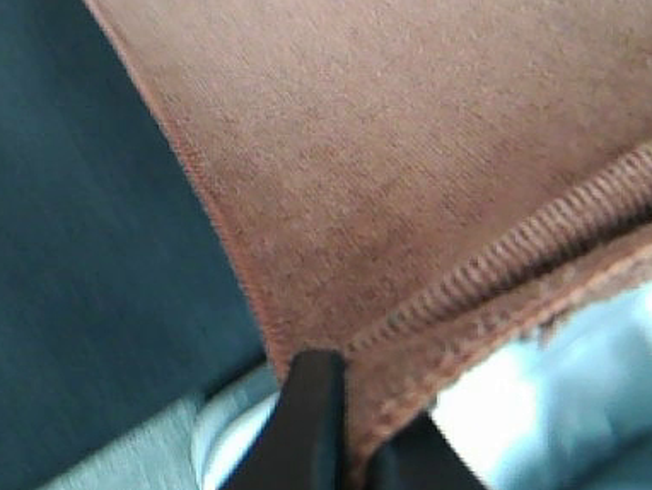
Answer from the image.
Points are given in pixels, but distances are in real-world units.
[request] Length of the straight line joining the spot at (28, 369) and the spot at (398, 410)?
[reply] 270 mm
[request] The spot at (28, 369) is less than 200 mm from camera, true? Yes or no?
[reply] No
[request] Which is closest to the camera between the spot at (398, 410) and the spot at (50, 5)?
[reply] The spot at (398, 410)
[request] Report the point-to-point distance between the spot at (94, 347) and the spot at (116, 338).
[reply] 9 mm
